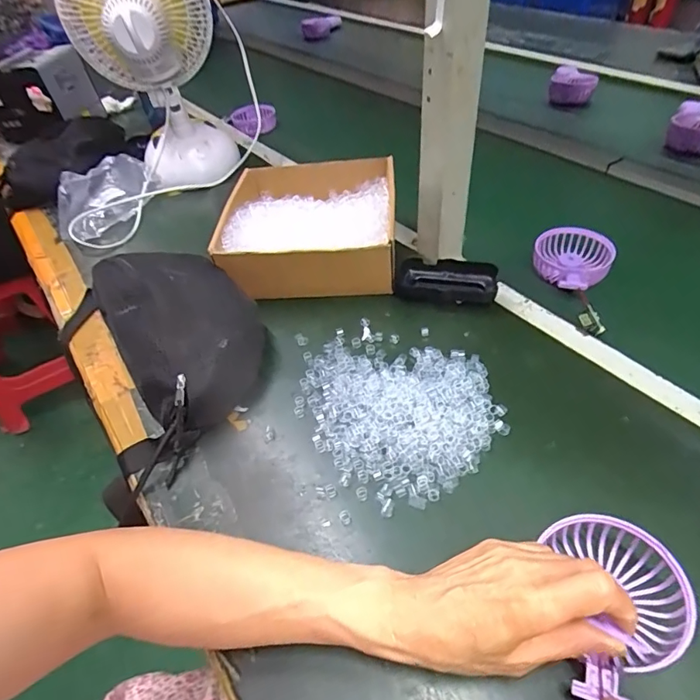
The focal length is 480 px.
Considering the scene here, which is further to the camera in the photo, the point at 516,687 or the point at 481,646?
the point at 516,687

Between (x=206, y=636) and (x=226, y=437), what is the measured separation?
0.574 ft

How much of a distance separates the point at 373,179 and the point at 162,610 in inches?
21.36

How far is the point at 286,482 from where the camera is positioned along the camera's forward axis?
15.80 inches

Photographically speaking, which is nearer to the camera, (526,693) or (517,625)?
(517,625)

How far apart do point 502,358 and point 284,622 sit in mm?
304

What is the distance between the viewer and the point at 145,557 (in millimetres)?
313

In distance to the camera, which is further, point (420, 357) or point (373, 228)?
point (373, 228)

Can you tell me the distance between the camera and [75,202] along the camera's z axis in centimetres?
72.1

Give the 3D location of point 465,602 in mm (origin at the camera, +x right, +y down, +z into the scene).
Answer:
(67, 145, 274)

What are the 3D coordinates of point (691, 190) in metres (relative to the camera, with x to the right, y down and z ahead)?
(0.522, -0.243, 0.727)

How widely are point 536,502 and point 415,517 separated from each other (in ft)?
0.311

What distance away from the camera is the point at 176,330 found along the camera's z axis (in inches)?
17.80

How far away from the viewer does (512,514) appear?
36.5cm

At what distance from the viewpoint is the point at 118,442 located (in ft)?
1.454

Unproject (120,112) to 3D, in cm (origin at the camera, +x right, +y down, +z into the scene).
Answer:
(-50.9, -52.6, 105.5)

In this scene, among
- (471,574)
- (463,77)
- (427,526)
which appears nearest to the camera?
(471,574)

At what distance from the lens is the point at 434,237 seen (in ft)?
1.844

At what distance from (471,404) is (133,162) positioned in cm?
70.5

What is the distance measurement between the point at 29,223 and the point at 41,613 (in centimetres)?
70.3

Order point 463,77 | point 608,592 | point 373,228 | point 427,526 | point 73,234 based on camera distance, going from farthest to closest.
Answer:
point 73,234 → point 373,228 → point 463,77 → point 427,526 → point 608,592

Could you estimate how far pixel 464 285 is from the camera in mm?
528

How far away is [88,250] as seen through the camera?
0.684 metres
